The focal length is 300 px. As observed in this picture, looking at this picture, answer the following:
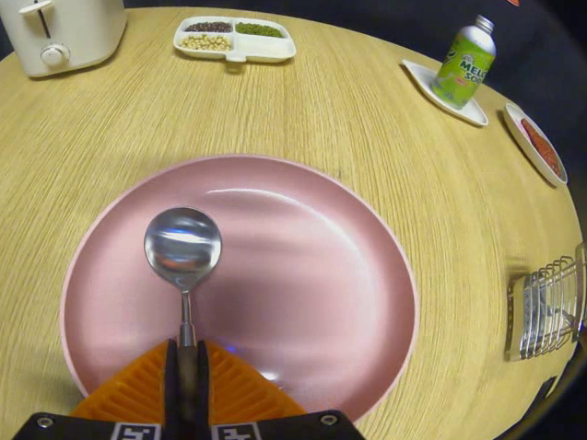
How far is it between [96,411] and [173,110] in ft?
0.919

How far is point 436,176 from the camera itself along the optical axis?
0.973 feet

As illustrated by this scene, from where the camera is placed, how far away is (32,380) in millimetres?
108

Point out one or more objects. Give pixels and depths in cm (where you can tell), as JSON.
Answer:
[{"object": "pink plate", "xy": [310, 284], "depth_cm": 19.1}, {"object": "small white dish", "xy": [420, 75]}, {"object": "round wooden table", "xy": [5, 183], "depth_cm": 16.6}, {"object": "spoon", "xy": [182, 252], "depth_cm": 16.2}]

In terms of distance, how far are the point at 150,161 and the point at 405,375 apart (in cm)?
27.4

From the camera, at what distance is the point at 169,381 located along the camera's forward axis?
0.091m

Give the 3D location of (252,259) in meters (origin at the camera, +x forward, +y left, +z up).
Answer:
(0.189, 0.026, -0.028)

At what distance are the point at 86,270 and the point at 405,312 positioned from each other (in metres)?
0.198

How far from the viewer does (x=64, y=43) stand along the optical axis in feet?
0.692

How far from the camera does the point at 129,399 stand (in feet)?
0.243

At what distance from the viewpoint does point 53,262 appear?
152 millimetres

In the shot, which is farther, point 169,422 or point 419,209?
point 419,209

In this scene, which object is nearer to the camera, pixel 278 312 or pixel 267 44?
pixel 278 312

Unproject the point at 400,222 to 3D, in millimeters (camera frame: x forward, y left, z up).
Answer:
(250, -94, -2)

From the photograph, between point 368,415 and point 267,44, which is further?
point 267,44

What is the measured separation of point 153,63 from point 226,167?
0.241 m

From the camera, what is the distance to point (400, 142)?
1.017 feet

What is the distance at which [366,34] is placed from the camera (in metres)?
0.511
